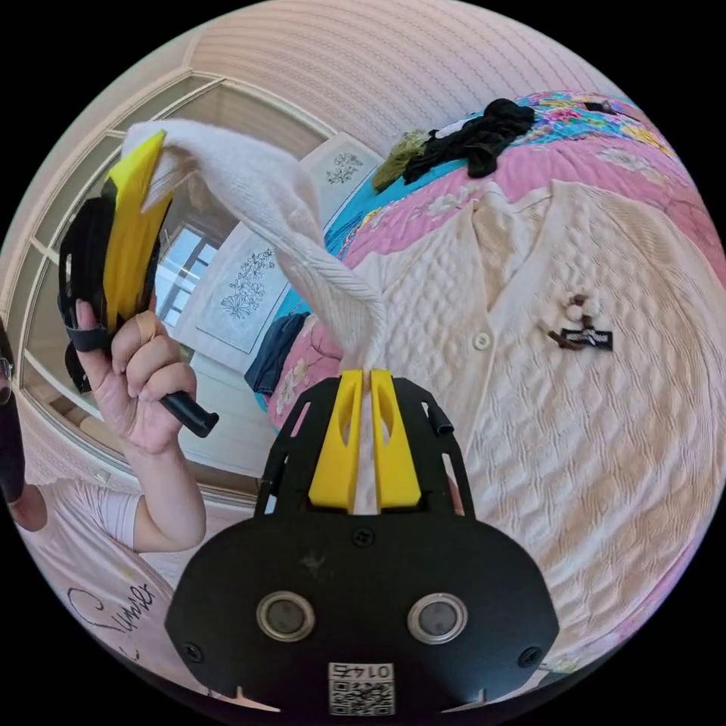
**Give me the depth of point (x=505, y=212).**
Maybe 0.197 meters.

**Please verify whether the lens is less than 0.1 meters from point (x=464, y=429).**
No.

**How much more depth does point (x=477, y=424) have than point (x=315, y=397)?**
by 0.067 meters

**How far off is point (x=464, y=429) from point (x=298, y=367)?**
About 0.437 meters.

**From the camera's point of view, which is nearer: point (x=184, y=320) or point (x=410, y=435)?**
Going with point (x=410, y=435).

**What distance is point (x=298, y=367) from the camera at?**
About 0.523 meters from the camera.

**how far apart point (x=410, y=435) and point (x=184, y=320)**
About 1.254 meters.

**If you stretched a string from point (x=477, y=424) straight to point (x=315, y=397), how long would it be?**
roughly 0.141 meters

